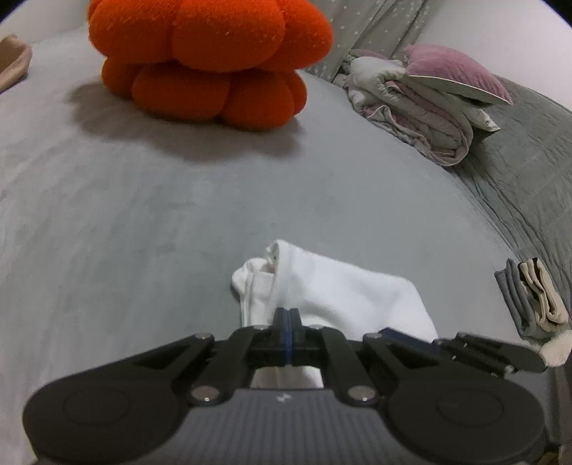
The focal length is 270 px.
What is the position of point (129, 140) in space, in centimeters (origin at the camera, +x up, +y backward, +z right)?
(12.7, -25.0, -17.8)

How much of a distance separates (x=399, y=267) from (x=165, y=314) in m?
0.26

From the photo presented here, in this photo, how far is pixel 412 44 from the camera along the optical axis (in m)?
1.73

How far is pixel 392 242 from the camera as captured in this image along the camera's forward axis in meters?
0.33

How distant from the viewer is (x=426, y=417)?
4.4 cm

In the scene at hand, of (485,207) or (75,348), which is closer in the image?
(75,348)

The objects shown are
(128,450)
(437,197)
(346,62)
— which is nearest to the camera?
(128,450)

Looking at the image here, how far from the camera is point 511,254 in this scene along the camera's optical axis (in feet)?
2.03

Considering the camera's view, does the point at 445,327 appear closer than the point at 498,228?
Yes

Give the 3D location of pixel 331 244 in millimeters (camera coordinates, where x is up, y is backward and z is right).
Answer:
(6, -275, 49)

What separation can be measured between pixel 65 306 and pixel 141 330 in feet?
0.18

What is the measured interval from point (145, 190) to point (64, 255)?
9.9 centimetres

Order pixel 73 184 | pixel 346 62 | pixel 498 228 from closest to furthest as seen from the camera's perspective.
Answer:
pixel 73 184, pixel 498 228, pixel 346 62

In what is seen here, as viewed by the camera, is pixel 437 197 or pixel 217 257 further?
pixel 437 197

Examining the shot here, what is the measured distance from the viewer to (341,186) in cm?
37.4

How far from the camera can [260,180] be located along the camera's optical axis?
29.8 centimetres

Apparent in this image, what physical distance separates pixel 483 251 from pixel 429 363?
2.025ft

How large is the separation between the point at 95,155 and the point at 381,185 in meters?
0.44

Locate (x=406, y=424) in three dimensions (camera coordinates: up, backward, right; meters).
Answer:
(-0.037, -0.043, 0.026)

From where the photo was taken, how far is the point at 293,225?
0.27 metres

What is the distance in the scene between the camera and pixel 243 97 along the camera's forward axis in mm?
324

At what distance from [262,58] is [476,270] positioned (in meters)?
0.50

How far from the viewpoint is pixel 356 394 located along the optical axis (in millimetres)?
57
